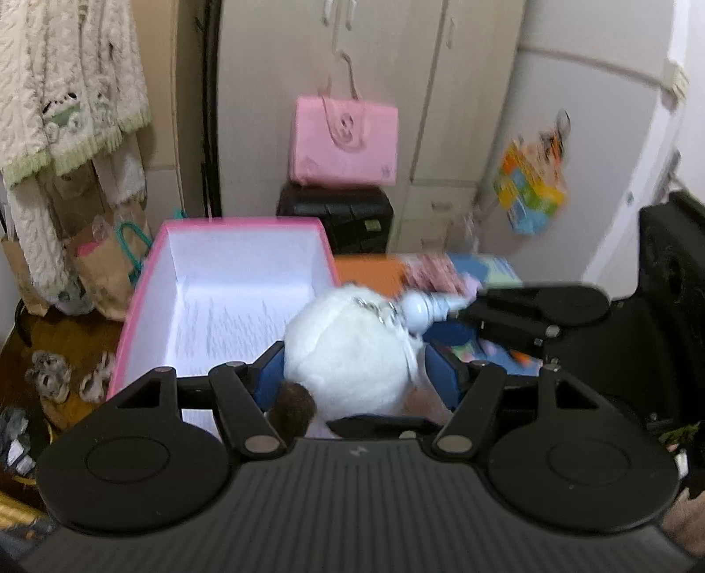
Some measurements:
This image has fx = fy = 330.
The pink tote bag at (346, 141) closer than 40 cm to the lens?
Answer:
no
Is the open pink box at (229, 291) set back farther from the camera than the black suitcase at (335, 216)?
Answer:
no
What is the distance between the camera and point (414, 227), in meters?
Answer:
About 1.376 m.
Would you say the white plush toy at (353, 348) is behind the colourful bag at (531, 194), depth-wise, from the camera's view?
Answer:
no
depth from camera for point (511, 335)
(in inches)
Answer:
Close to 6.6 in.
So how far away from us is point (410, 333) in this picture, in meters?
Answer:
It's about 0.150 m away.
